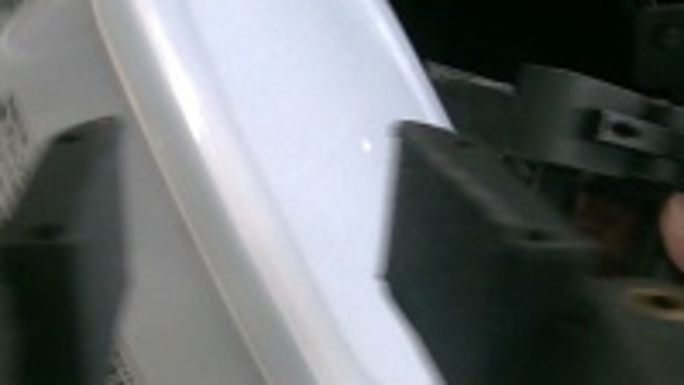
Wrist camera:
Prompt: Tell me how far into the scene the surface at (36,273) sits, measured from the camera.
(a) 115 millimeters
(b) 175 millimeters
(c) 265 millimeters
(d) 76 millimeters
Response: d

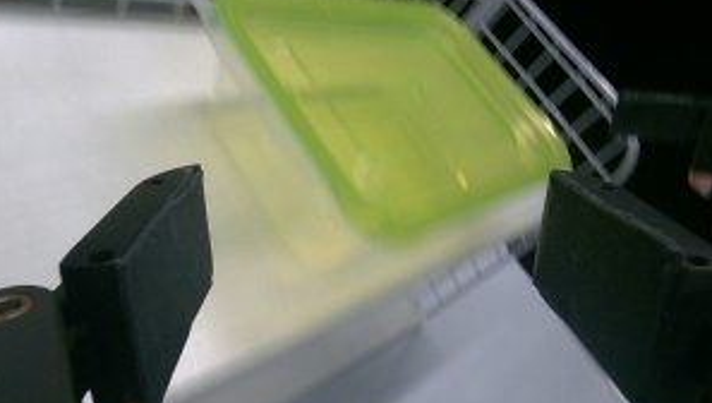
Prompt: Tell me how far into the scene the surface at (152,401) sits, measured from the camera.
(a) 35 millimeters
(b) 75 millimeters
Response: b

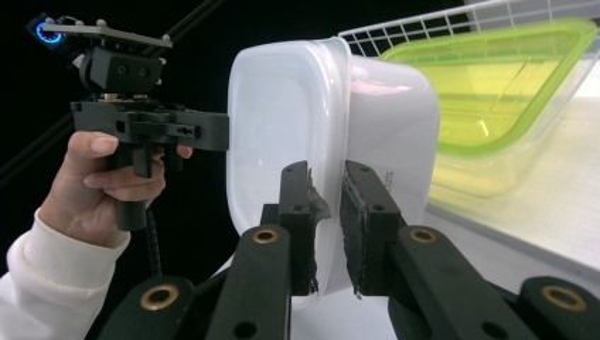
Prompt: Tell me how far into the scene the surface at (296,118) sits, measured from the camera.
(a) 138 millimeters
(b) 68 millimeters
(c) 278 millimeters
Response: a

